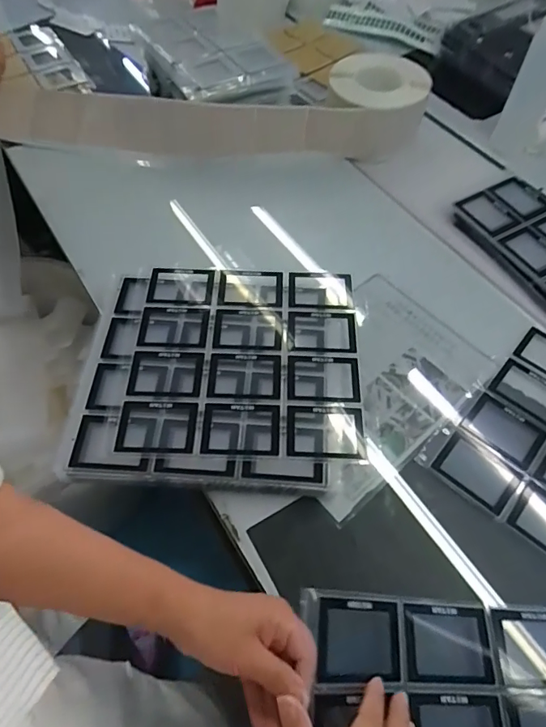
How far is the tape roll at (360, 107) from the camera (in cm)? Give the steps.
Edges: (309, 109), (425, 109)
Actual size: about 19.9 cm
Apparent size = 425 - 309 = 116 px
Focal length: about 470 px
Depth = focal length * actual size / apparent size = 470 * 19.9 / 116 = 80.6 cm
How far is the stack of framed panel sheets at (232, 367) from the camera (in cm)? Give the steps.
Edges: (70, 416), (363, 414)
Actual size: about 35.6 cm
Apparent size = sqrt((363 - 70)^2 + (416 - 414)^2) = 293 px
Depth = focal length * actual size / apparent size = 470 * 35.6 / 293 = 57.1 cm
